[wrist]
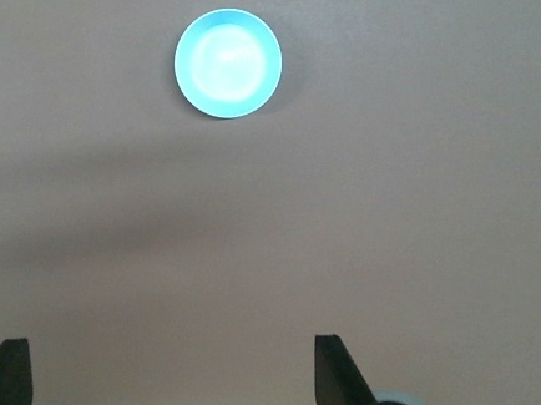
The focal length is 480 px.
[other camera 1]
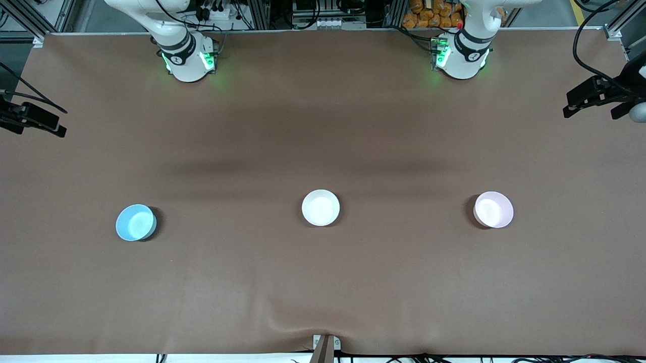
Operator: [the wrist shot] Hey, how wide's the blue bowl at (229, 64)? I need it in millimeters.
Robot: 126
